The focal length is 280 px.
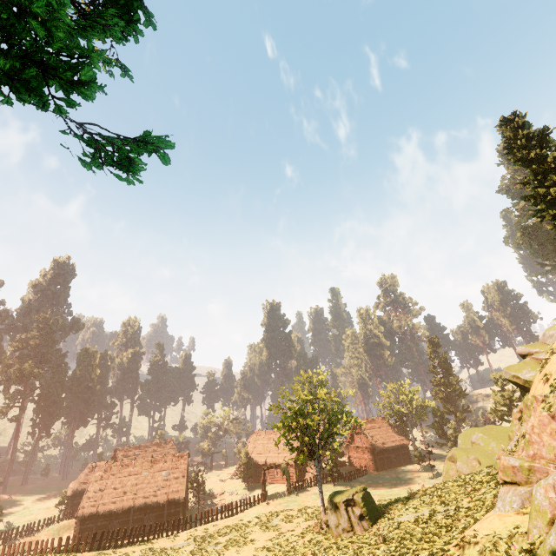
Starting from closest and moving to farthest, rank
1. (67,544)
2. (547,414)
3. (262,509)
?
1. (547,414)
2. (67,544)
3. (262,509)

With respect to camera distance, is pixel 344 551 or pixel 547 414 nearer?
pixel 547 414

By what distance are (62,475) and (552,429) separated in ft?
314

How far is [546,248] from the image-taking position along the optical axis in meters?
64.6

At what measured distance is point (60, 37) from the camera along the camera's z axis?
370cm

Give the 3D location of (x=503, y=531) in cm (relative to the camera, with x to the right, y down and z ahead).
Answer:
(782, 879, 965)

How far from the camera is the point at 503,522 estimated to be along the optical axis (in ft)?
32.6

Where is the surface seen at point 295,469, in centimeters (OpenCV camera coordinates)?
(297, 3198, 4641)

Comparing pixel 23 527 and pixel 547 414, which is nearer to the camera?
pixel 547 414

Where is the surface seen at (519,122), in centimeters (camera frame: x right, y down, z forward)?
(1915, -1234, 2200)

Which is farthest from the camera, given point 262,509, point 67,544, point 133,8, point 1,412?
point 1,412

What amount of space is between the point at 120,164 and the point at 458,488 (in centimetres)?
2640

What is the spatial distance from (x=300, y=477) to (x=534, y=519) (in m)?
46.9

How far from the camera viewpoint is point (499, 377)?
4559 cm

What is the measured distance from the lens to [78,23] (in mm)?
4895

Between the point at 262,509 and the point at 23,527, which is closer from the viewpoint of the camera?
the point at 262,509

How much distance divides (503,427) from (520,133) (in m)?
26.8

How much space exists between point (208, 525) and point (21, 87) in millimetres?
39640

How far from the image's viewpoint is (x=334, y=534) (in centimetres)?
1909

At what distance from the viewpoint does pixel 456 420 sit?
57.5m

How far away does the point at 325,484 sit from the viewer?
40875mm

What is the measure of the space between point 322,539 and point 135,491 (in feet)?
95.8

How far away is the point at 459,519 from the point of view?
47.6ft
